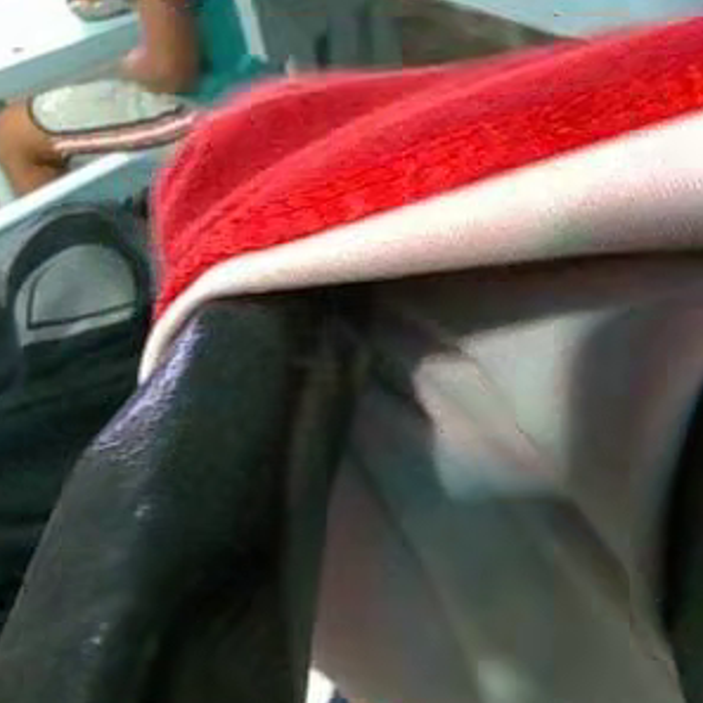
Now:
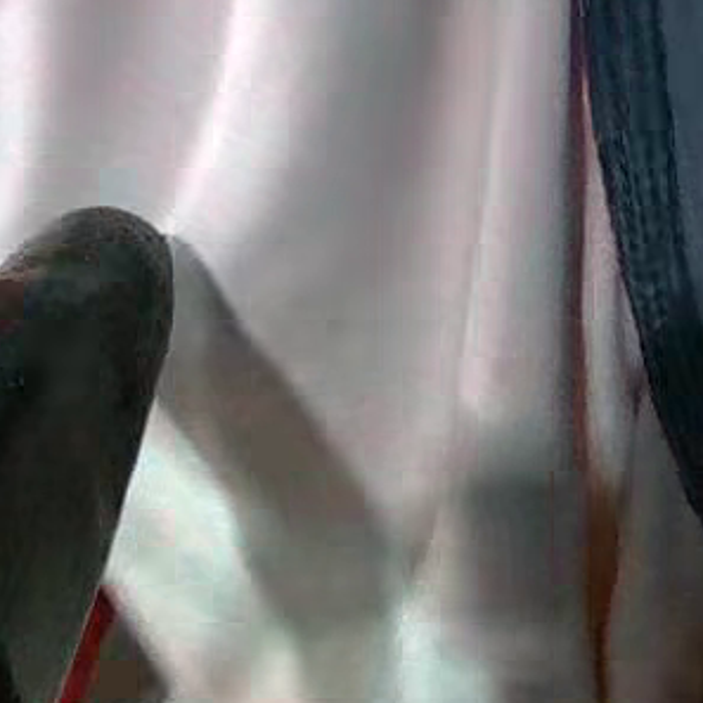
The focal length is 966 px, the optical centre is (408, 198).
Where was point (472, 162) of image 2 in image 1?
out of view
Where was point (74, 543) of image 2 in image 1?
on the gripper
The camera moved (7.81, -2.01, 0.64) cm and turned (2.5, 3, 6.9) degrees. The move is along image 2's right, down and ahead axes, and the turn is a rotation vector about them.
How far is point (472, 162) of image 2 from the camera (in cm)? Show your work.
Same point in image 1: out of view, so can't triangulate
Depth ≈ 9.5 cm
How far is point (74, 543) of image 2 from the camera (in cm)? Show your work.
Same point in image 1: it moves with the camera, so can't triangulate
Depth ≈ 7.4 cm
